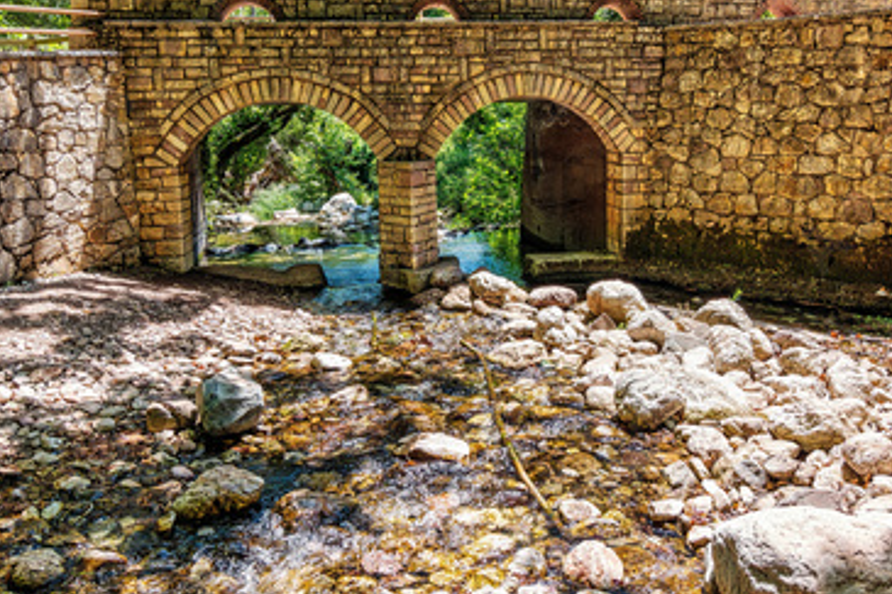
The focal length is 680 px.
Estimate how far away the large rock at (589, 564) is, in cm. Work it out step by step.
Edge pixels: (562, 565), (623, 565)
True span ≈ 29.9 cm
Apparent span = 623 − 562 = 61 px
Depth = focal length × true span / apparent span = 680 × 29.9 / 61 = 333.3 cm
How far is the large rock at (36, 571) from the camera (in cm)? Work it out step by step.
Edge pixels: (9, 569), (64, 569)
True span ≈ 25.4 cm
Apparent span = 64 − 9 = 55 px
Depth = focal length × true span / apparent span = 680 × 25.4 / 55 = 314.0 cm
